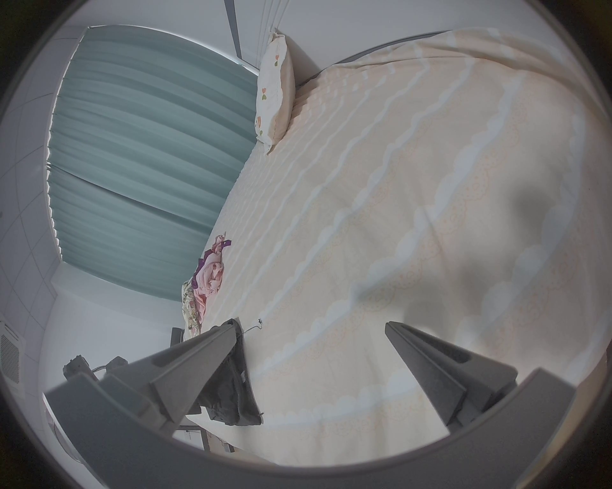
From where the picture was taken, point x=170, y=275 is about 195 centimetres away.
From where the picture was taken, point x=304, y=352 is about 16 centimetres away.
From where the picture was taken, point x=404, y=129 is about 14 centimetres away.
